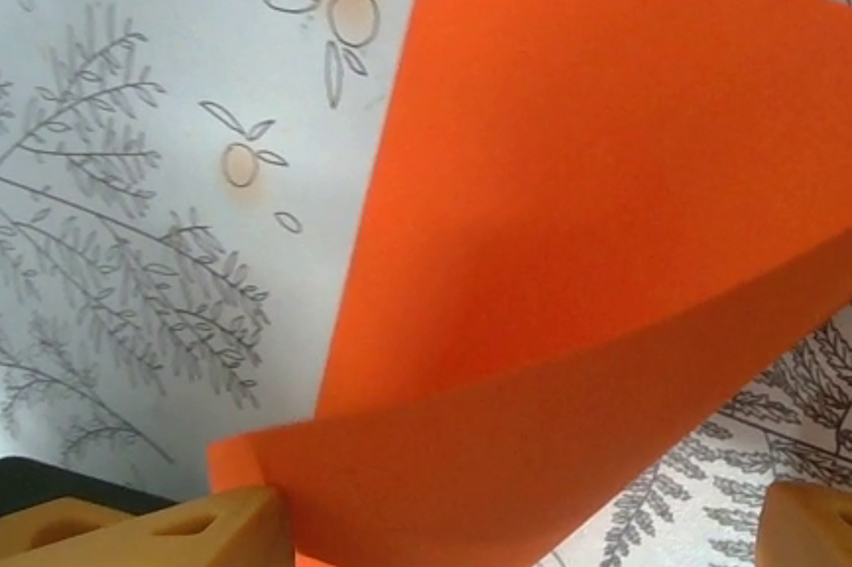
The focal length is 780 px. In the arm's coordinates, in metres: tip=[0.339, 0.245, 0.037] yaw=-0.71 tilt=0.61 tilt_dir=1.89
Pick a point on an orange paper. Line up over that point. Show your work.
Orange paper: at (658, 154)
Spot straight below the gripper: (526, 523)
Error right in the image: about 0.013 m
Error up in the image: about 0.044 m
Image right, in the arm's axes = (cos(yaw), sin(yaw)) = (cos(-0.71), sin(-0.71)) = (0.758, -0.652)
Image up, in the arm's axes = (-sin(yaw), cos(yaw)) = (0.652, 0.758)
Move = error right * image right + error up * image up = 0.013 * (0.758, -0.652) + 0.044 * (0.652, 0.758) = (0.039, 0.025) m
New position = tip + move = (0.339, 0.245) + (0.039, 0.025) = (0.378, 0.270) m
Distance to move = sqrt(0.039^2 + 0.025^2) = 0.046 m
Lined up to begin with (within 0.02 m)? 0.046 >= 0.02, so no
